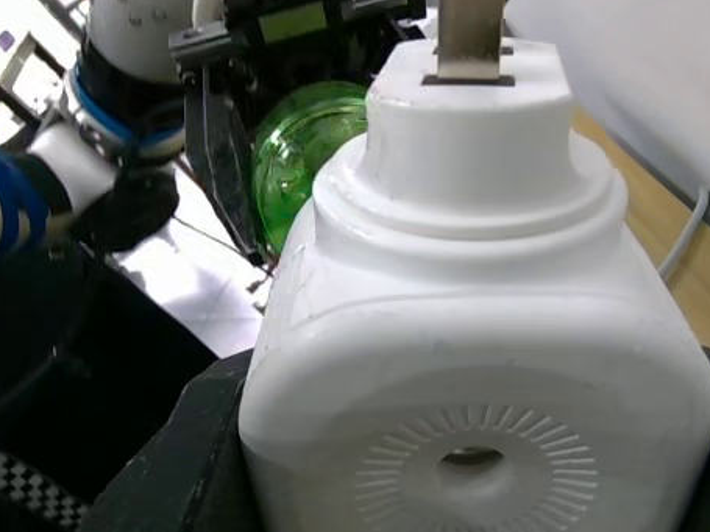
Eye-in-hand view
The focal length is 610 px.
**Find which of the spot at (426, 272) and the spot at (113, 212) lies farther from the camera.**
the spot at (113, 212)

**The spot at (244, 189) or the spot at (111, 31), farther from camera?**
the spot at (111, 31)

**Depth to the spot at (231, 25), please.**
about 19.2 cm

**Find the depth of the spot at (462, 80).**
about 7.0 cm

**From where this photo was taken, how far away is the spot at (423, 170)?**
about 6.5 cm

